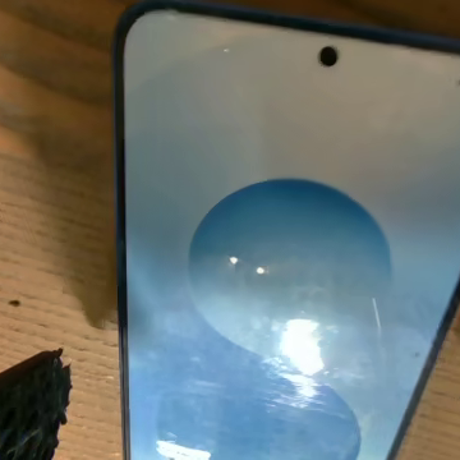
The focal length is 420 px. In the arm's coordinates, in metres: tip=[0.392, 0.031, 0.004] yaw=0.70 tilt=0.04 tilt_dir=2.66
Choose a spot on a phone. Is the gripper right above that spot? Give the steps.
Phone: at (322, 138)
Going straight down, the gripper lands at: (266, 360)
Offset right in the picture ≈ 0.010 m
Offset up in the picture ≈ 0.053 m
Picture right, in the arm's axes = (cos(yaw), sin(yaw)) = (cos(0.70), sin(0.70)) = (0.765, 0.644)
Picture up, in the arm's axes = (-sin(yaw), cos(yaw)) = (-0.644, 0.765)
Move = offset right × picture right + offset up × picture up = 0.010 × (0.765, 0.644) + 0.053 × (-0.644, 0.765) = (-0.026, 0.047) m
New position = tip + move = (0.392, 0.031) + (-0.026, 0.047) = (0.366, 0.078) m
Distance to move = √((-0.026)² + 0.047²) = 0.054 m
Lined up (within 0.02 m)? 0.054 ≥ 0.02, so no
